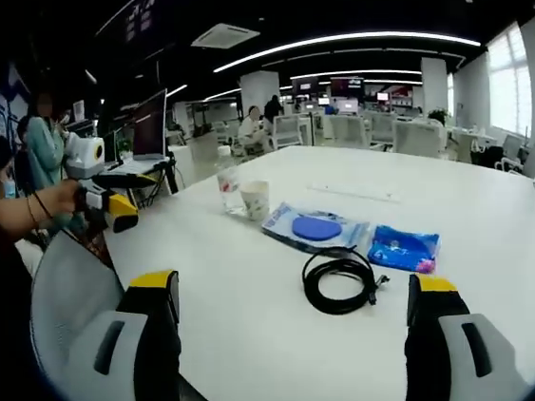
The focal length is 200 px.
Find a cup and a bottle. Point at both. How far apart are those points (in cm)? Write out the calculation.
Cup: at (256, 192), depth ≈ 44.2 cm
Bottle: at (226, 166), depth ≈ 47.8 cm
Gap across the image ≈ 10.3 cm
Depth gap = 47.8 − 44.2 = 3.6 cm
Distance = √(gap across the image² + depth gap²) = √(10.3² + 3.6²) = 10.9 cm
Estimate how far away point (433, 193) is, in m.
0.52
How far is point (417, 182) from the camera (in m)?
0.60
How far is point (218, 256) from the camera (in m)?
0.36
